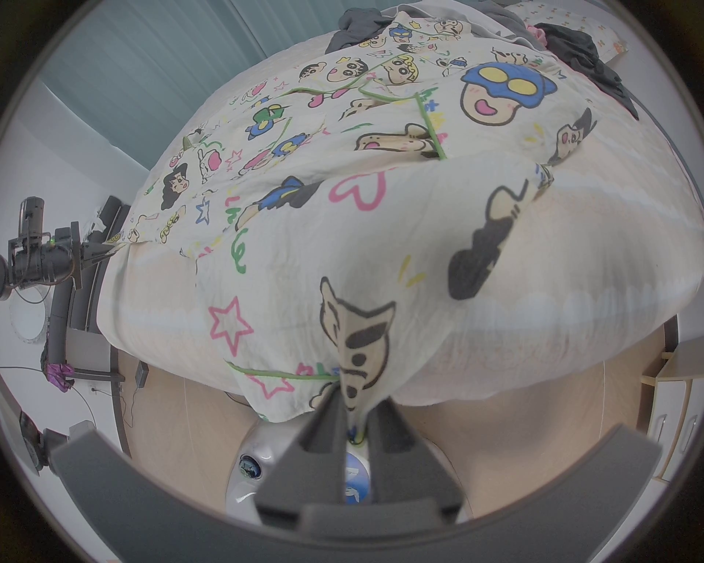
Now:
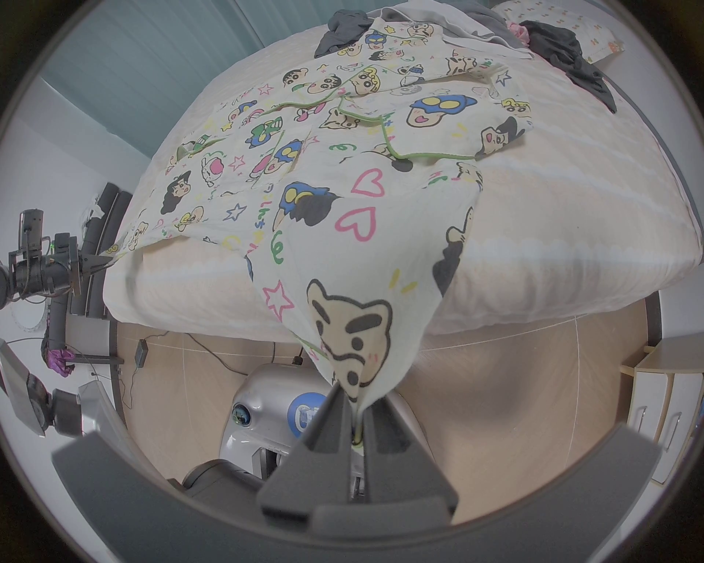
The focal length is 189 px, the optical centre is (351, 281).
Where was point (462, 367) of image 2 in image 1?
[491, 397]
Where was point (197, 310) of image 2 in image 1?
[185, 372]
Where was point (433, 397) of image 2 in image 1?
[461, 431]
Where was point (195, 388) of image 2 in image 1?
[197, 415]
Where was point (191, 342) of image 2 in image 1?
hidden
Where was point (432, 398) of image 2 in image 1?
[460, 432]
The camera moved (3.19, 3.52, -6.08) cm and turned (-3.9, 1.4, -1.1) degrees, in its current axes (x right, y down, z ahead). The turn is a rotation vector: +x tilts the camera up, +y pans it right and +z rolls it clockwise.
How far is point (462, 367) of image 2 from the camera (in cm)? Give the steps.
Match in image 1: (491, 397)
Lens distortion: too large to triangulate
Depth by eye ≈ 44.3 cm
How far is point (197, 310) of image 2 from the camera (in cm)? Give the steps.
Match in image 1: (185, 372)
Lens distortion: too large to triangulate
Depth by eye ≈ 18.7 cm
